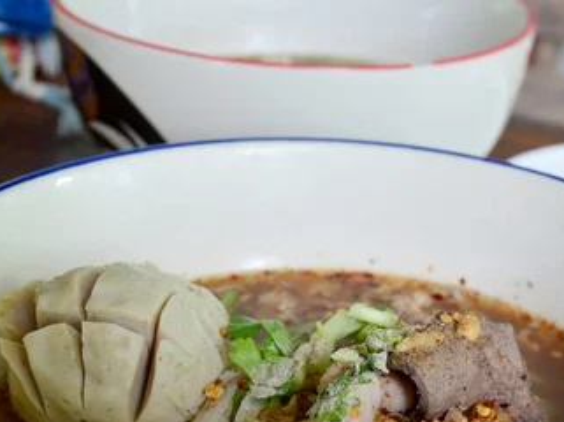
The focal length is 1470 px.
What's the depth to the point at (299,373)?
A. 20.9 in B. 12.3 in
B
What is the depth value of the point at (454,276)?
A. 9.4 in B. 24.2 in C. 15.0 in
C
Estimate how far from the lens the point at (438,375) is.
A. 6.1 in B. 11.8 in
B
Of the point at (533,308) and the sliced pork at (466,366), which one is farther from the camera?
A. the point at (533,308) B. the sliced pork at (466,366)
A
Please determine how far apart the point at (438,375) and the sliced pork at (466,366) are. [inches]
0.3 in.
